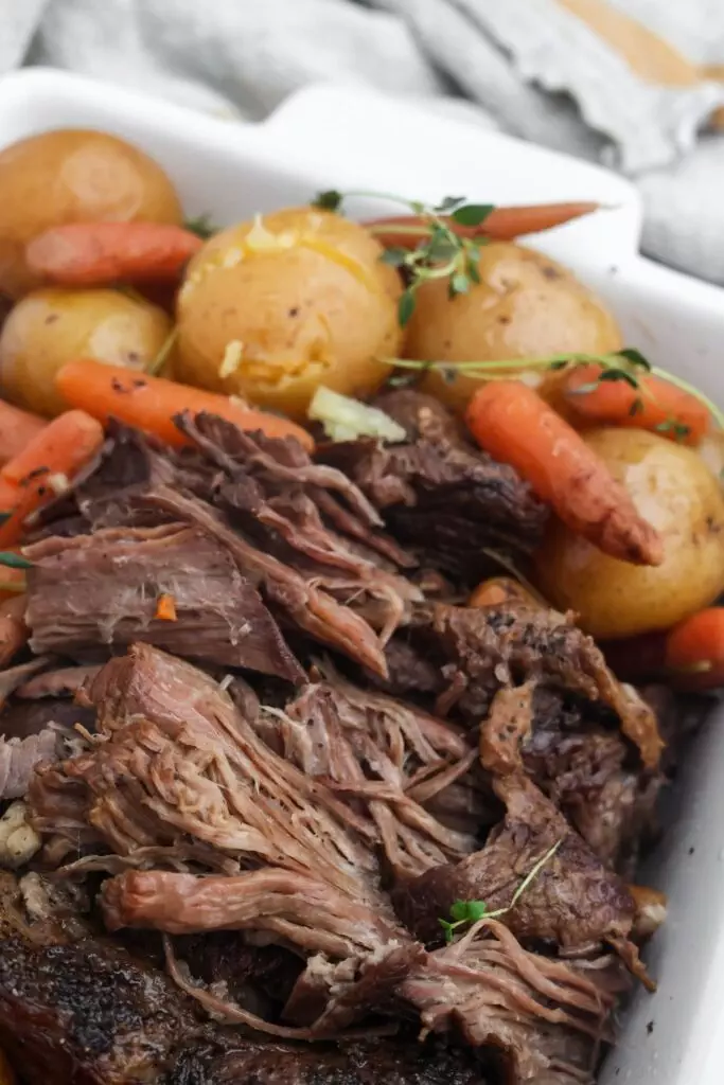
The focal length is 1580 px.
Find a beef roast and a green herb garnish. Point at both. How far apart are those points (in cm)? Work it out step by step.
Beef roast: pixel (133, 590), depth ≈ 31.9 cm
Green herb garnish: pixel (428, 245), depth ≈ 37.3 cm
Gap in the image plane ≈ 10.1 cm
Depth gap = 37.3 − 31.9 = 5.4 cm
Straight-line distance = √(gap in the image plane² + depth gap²) = √(10.1² + 5.4²) = 11.5 cm
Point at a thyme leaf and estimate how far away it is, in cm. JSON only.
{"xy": [481, 907], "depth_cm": 29.8}
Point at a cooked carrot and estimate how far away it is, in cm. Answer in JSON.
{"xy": [160, 402], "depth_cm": 35.9}
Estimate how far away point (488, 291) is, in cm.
37.2
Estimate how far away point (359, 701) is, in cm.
32.3
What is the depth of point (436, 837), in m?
0.314
